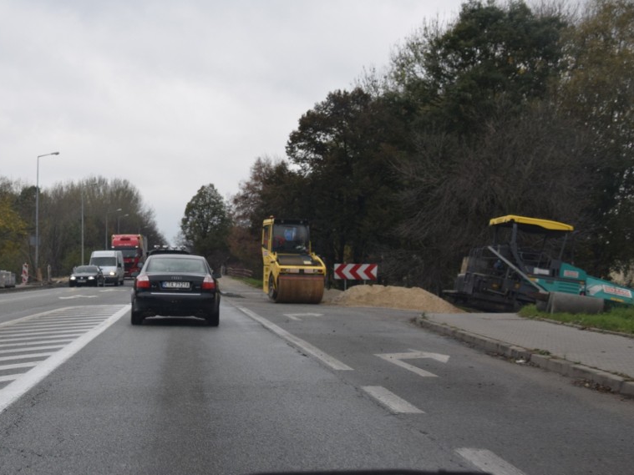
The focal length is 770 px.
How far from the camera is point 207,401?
7551 mm

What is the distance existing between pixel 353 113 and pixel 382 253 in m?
9.21

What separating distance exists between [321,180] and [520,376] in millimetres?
34176

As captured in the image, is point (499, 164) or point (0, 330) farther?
point (499, 164)

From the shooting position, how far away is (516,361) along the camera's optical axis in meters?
11.6

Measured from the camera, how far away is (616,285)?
23.5 m

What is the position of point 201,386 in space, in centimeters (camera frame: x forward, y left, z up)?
(848, 127, -164)

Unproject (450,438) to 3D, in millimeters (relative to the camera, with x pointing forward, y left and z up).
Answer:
(6099, -1060, -1596)

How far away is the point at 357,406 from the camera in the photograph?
747 cm

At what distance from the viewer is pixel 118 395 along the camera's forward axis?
7900 millimetres

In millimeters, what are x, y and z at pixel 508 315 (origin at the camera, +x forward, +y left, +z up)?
(19638, -4887, -2006)

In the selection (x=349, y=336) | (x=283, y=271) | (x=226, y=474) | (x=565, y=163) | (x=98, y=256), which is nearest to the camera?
(x=226, y=474)

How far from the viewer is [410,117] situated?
4523cm

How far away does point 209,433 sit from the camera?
6.15 m

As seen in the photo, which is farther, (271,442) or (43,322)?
(43,322)

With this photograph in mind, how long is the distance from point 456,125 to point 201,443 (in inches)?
1451

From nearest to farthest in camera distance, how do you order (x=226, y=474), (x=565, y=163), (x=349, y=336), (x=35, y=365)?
(x=226, y=474), (x=35, y=365), (x=349, y=336), (x=565, y=163)

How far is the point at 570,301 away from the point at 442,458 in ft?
48.4

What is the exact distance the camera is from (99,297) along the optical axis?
103 feet

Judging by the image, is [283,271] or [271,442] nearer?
[271,442]

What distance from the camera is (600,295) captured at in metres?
23.3

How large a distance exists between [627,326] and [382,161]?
28617 mm

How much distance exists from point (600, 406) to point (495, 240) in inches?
697
